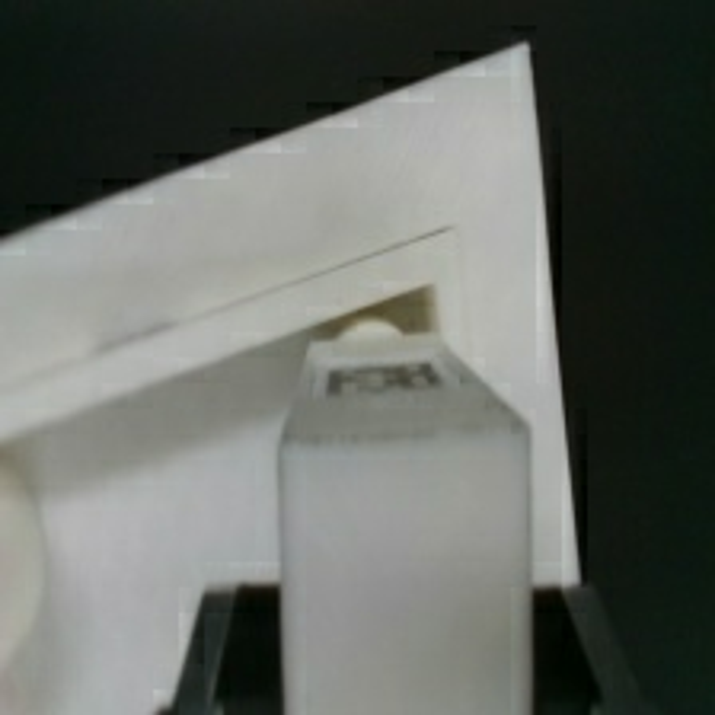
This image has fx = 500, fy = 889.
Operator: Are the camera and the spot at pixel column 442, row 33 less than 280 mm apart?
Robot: yes
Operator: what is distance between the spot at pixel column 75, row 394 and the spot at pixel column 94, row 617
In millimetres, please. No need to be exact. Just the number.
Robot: 53
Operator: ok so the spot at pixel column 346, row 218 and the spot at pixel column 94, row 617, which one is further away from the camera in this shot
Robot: spot at pixel column 94, row 617
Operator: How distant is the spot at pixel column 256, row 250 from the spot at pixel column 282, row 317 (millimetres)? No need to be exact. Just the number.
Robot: 11
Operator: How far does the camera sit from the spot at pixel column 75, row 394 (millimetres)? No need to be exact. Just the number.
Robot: 131
